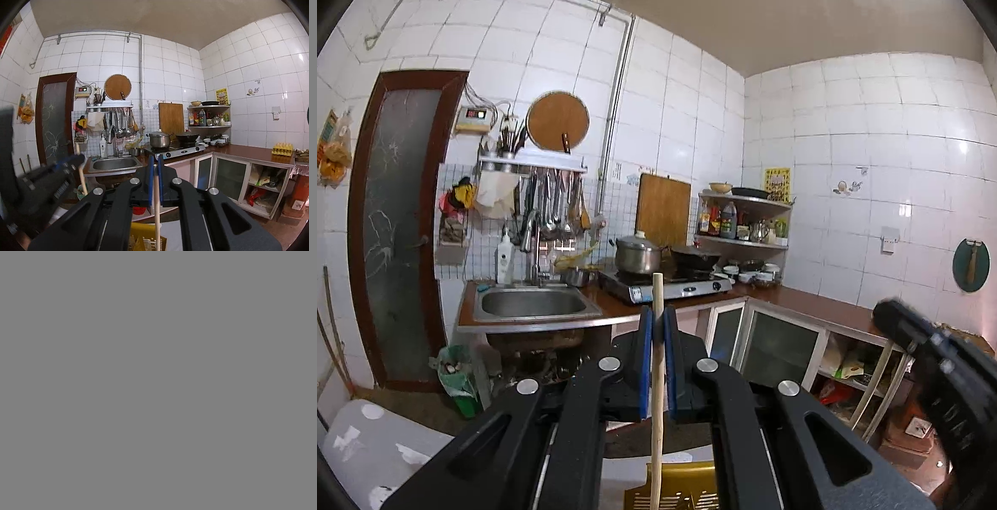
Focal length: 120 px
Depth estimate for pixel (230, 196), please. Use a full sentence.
By my estimate, pixel (230, 196) is 3.6 ft from the camera.
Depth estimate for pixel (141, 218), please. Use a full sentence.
By my estimate, pixel (141, 218) is 3.3 ft from the camera.
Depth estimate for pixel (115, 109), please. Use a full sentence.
By my estimate, pixel (115, 109) is 4.6 ft from the camera.
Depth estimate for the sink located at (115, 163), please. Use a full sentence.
By my estimate, the sink located at (115, 163) is 3.8 ft from the camera.
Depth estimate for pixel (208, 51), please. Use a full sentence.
By my estimate, pixel (208, 51) is 6.2 ft from the camera.
